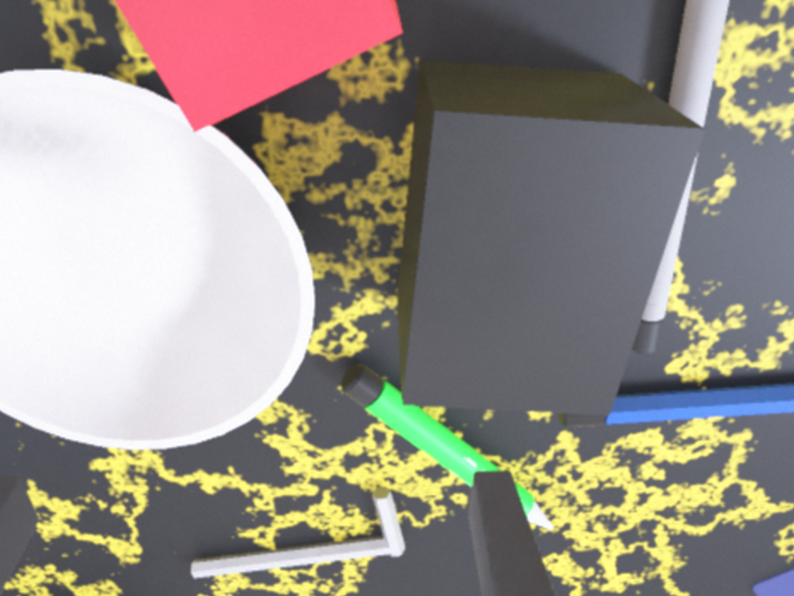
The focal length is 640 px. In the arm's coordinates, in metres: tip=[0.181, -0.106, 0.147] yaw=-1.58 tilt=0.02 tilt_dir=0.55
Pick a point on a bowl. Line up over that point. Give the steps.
Bowl: at (91, 260)
Going straight down, the gripper lands at: (291, 310)
Error right in the image ~ -0.057 m
Error up in the image ~ 0.004 m
Image right, in the arm's axes = (cos(yaw), sin(yaw)) = (cos(-1.58), sin(-1.58)) = (-0.009, -1.000)
Image up, in the arm's axes = (-sin(yaw), cos(yaw)) = (1.000, -0.009)
Move = error right * image right + error up * image up = -0.057 * (-0.009, -1.000) + 0.004 * (1.000, -0.009) = (0.005, 0.057) m
Goal = tip + move = (0.181, -0.106) + (0.005, 0.057) = (0.186, -0.049) m
Distance to move = sqrt(0.005**2 + 0.057**2) = 0.057 m
Lined up already (within 0.02 m)? 0.057 >= 0.02, so no
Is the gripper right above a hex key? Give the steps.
Hex key: at (315, 552)
Going straight down, the gripper lands at: (291, 310)
Error right in the image ~ -0.002 m
Error up in the image ~ -0.117 m
Image right, in the arm's axes = (cos(yaw), sin(yaw)) = (cos(-1.58), sin(-1.58)) = (-0.009, -1.000)
Image up, in the arm's axes = (-sin(yaw), cos(yaw)) = (1.000, -0.009)
Move = error right * image right + error up * image up = -0.002 * (-0.009, -1.000) + (-0.117) * (1.000, -0.009) = (-0.117, 0.003) m
Goal = tip + move = (0.181, -0.106) + (-0.117, 0.003) = (0.064, -0.103) m
Distance to move = sqrt((-0.117)**2 + 0.003**2) = 0.117 m
Lined up (within 0.02 m)? 0.117 >= 0.02, so no
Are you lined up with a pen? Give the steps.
Pen: at (424, 431)
Going straight down, the gripper lands at: (291, 310)
Error right in the image ~ 0.036 m
Error up in the image ~ -0.053 m
Image right, in the arm's axes = (cos(yaw), sin(yaw)) = (cos(-1.58), sin(-1.58)) = (-0.009, -1.000)
Image up, in the arm's axes = (-sin(yaw), cos(yaw)) = (1.000, -0.009)
Move = error right * image right + error up * image up = 0.036 * (-0.009, -1.000) + (-0.053) * (1.000, -0.009) = (-0.053, -0.036) m
Goal = tip + move = (0.181, -0.106) + (-0.053, -0.036) = (0.128, -0.142) m
Distance to move = sqrt((-0.053)**2 + (-0.036)**2) = 0.064 m
Lined up (within 0.02 m)? 0.064 >= 0.02, so no
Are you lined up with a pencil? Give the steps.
Pencil: at (782, 398)
Going straight down, the gripper lands at: (291, 310)
Error right in the image ~ 0.145 m
Error up in the image ~ -0.041 m
Image right, in the arm's axes = (cos(yaw), sin(yaw)) = (cos(-1.58), sin(-1.58)) = (-0.009, -1.000)
Image up, in the arm's axes = (-sin(yaw), cos(yaw)) = (1.000, -0.009)
Move = error right * image right + error up * image up = 0.145 * (-0.009, -1.000) + (-0.041) * (1.000, -0.009) = (-0.042, -0.145) m
Goal = tip + move = (0.181, -0.106) + (-0.042, -0.145) = (0.139, -0.251) m
Distance to move = sqrt((-0.042)**2 + (-0.145)**2) = 0.151 m
Lined up (within 0.02 m)? 0.151 >= 0.02, so no
